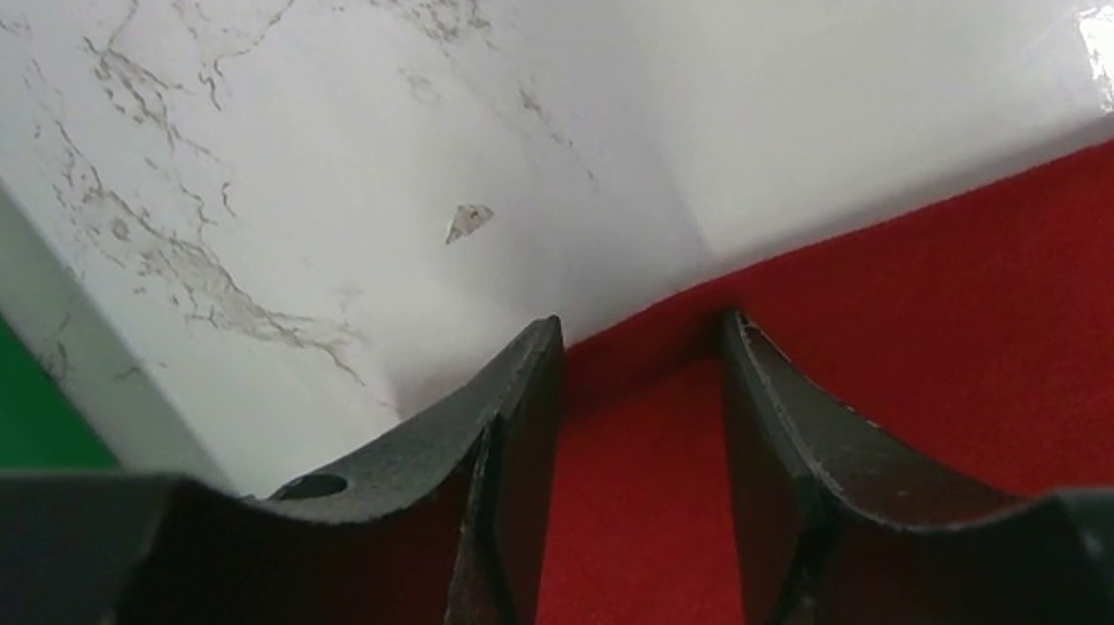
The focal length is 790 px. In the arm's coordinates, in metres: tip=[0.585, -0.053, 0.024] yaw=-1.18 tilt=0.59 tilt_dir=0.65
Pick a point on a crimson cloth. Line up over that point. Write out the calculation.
Crimson cloth: at (1064, 325)
Spot straight below the gripper: (642, 322)
Gap right in the image: about 0.075 m
Gap up in the image: about 0.005 m
Image right, in the arm's axes = (cos(yaw), sin(yaw)) = (cos(-1.18), sin(-1.18)) = (0.381, -0.925)
Image up, in the arm's axes = (-sin(yaw), cos(yaw)) = (0.925, 0.381)
Move = gap right * image right + gap up * image up = 0.075 * (0.381, -0.925) + 0.005 * (0.925, 0.381) = (0.033, -0.067) m
Goal = tip + move = (0.585, -0.053) + (0.033, -0.067) = (0.618, -0.120) m
Length of the move = sqrt(0.033^2 + (-0.067)^2) = 0.075 m
Lined up already (within 0.02 m)? 0.075 >= 0.02, so no
